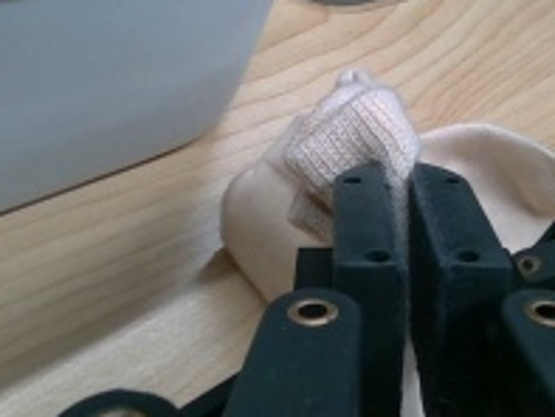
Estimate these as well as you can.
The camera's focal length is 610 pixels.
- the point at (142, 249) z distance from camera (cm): 17.3
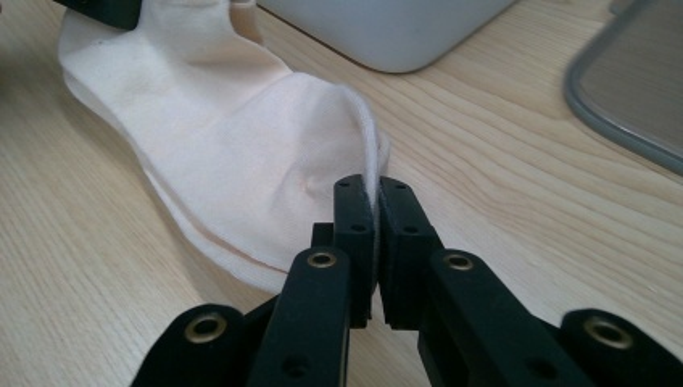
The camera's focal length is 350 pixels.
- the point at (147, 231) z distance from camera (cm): 14.3
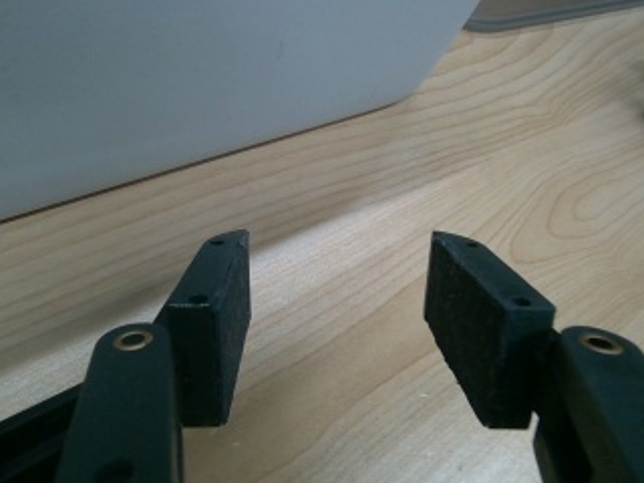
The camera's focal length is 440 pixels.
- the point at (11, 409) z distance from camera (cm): 10.4
